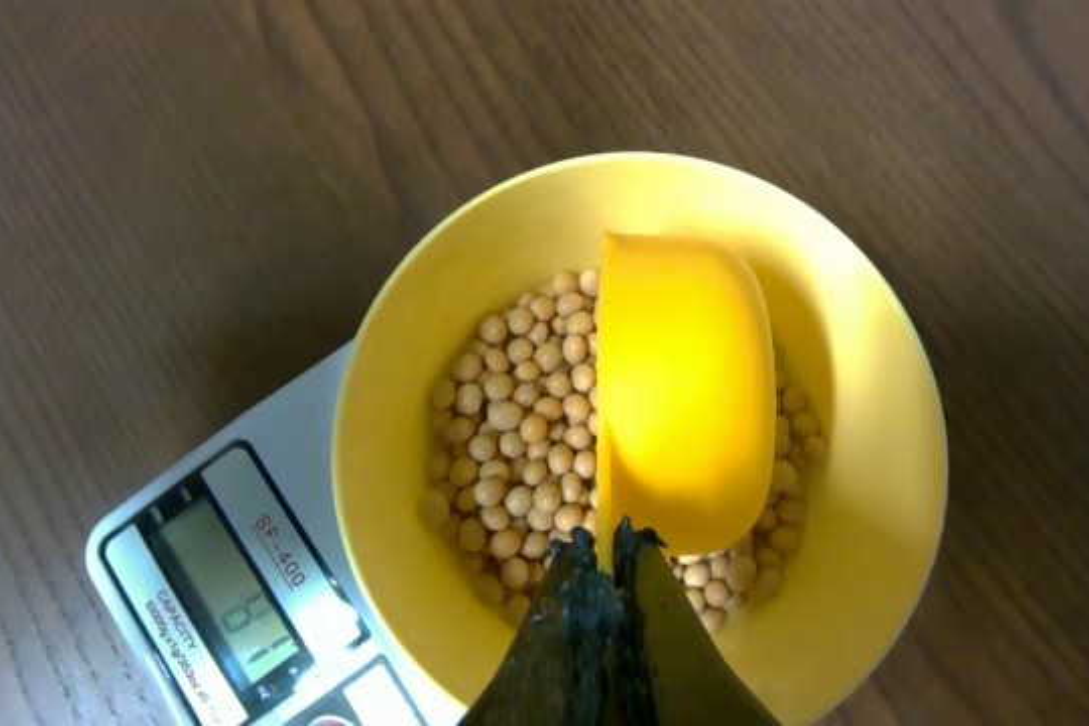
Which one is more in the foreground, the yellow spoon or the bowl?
the yellow spoon
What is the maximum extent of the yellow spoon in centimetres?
5.4 cm
